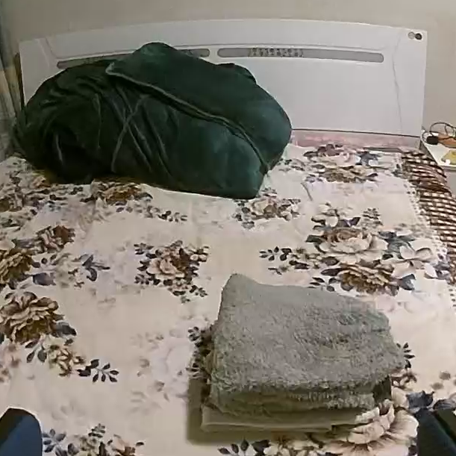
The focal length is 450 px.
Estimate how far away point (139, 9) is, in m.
1.595
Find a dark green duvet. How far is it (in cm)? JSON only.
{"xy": [153, 122], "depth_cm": 132.5}
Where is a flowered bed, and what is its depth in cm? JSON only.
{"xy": [89, 339], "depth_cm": 85.1}
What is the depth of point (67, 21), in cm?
162.9
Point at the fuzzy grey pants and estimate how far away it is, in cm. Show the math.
Location: (298, 350)
Opposite edges: (213, 343), (390, 375)
Apparent span = sqrt((390 - 213)**2 + (375 - 343)**2) = 180 px
Physical span ~ 28.6 cm
Depth = focal length * physical span / apparent span = 450 * 28.6 / 180 = 71.5 cm
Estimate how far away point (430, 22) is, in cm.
149.3
